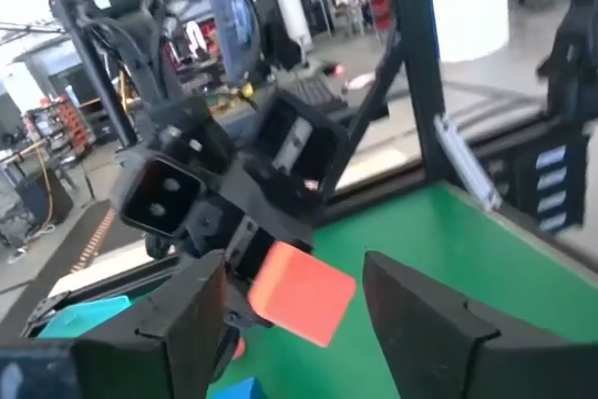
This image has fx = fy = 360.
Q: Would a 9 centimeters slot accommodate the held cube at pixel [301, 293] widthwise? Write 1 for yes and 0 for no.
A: 1
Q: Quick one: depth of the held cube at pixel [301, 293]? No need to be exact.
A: That's 14 centimeters.
